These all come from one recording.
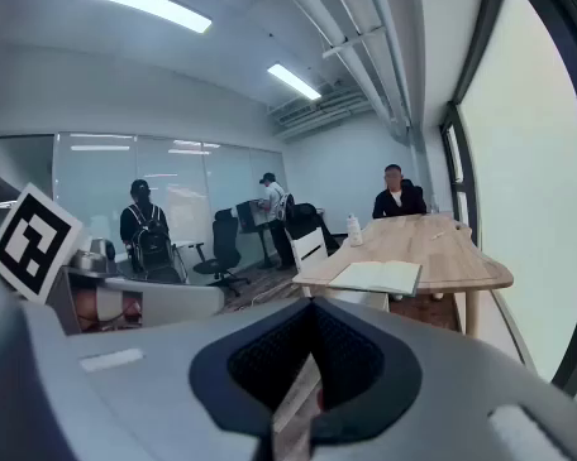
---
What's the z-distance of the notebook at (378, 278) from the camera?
About 0.60 meters
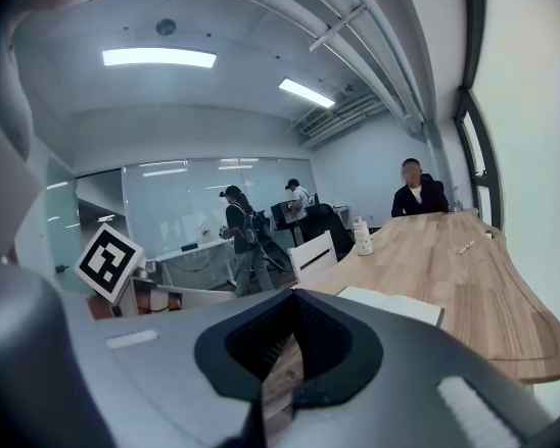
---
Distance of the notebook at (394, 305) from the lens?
About 0.30 meters
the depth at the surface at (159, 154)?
About 2.20 meters
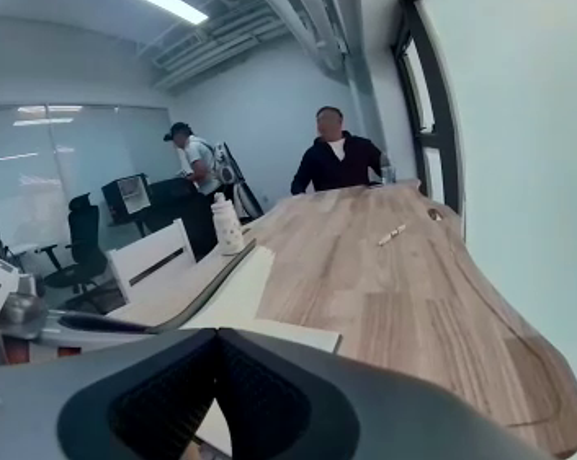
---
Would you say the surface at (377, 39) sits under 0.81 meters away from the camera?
No
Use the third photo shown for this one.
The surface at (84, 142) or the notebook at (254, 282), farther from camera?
The surface at (84, 142)
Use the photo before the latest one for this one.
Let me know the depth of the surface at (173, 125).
About 2.26 meters
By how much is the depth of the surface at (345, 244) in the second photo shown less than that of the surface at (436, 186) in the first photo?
0.71 meters
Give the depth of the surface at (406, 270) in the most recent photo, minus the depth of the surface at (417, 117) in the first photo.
-1.57 meters
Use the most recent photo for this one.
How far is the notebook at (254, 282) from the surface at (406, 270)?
About 0.32 meters
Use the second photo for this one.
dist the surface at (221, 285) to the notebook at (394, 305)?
About 2.87 meters
